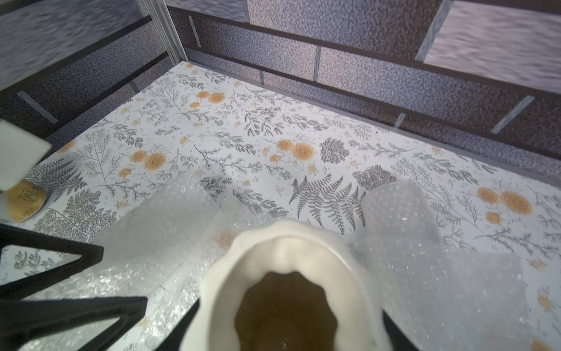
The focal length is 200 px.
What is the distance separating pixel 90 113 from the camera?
0.481m

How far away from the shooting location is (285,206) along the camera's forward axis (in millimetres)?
331

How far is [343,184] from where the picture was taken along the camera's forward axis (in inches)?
13.77

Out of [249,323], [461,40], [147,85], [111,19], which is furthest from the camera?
[147,85]

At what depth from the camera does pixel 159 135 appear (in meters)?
0.424

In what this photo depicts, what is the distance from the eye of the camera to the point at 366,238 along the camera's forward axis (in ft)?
0.932

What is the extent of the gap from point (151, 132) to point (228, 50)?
0.944 feet

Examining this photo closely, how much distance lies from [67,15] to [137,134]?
0.244 metres

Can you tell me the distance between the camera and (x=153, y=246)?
0.234 meters

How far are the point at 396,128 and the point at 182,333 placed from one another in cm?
47.2

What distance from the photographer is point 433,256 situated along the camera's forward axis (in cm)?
21.4

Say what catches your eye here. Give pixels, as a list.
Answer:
- vase (288, 252)

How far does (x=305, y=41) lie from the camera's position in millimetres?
422

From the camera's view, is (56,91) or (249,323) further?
(56,91)

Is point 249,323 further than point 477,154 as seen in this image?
No

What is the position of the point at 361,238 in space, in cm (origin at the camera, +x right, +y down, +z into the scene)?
(11.8, 8.6, 29.4)

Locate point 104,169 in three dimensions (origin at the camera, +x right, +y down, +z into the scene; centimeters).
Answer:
(-34.6, -1.3, 37.9)

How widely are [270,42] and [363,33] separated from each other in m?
0.209
